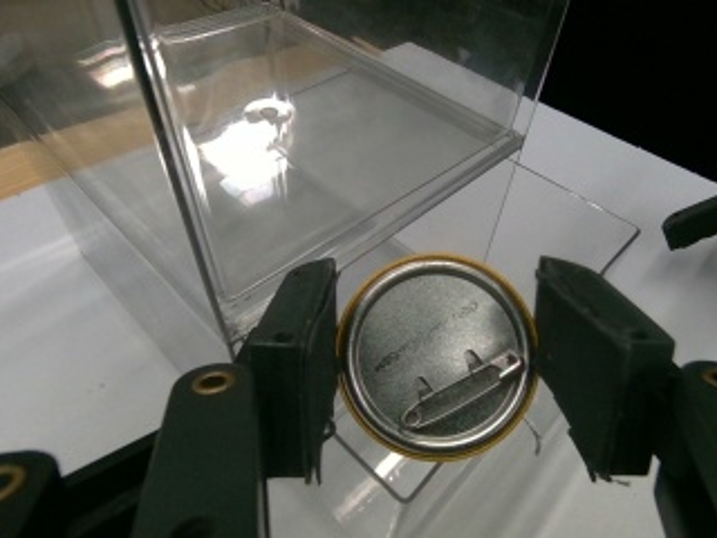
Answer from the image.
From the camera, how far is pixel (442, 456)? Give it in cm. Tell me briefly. Somewhere near 9.4 centimeters.
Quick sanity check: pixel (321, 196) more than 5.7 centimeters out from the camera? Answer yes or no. Yes.
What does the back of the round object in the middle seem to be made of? It seems to be made of shiny silver-coloured metal.
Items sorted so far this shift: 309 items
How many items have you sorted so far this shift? 309 items
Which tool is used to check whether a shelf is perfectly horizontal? A spirit level
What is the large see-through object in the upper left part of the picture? A clear box
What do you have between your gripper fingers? A round pin-back badge
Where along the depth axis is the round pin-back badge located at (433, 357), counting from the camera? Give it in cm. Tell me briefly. Around 10.0 centimeters.
